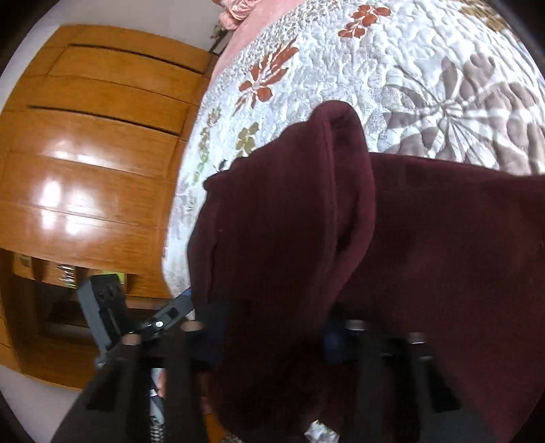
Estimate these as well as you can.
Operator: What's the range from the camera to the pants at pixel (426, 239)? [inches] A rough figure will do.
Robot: About 3 inches.
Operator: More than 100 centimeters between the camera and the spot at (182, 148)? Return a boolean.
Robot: True
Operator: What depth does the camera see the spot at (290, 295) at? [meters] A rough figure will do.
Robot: About 0.11 meters.
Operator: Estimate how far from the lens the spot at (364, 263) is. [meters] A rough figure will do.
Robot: About 0.11 meters.
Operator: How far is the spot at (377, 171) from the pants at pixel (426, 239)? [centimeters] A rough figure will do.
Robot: About 5 centimeters.
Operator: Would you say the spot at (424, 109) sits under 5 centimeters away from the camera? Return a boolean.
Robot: False
